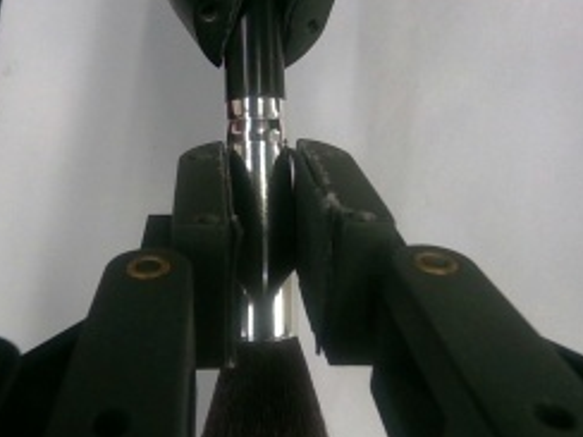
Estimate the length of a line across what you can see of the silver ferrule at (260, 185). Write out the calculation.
Real size ≈ 4.3 cm
Opposite edges: (255, 98), (270, 341)
Apparent size = √((270 − 255)² + (341 − 98)²) = 243 px
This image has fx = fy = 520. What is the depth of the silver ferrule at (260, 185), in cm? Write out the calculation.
Depth = focal length × real size / apparent size = 520 × 4.3 / 243 = 9.2 cm
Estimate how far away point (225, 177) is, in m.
0.089
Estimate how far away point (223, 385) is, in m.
0.091
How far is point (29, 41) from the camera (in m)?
0.186
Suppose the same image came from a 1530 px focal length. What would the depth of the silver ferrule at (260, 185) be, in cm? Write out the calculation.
Depth = focal length × real size / apparent size = 1530 × 4.3 / 243 = 27.1 cm
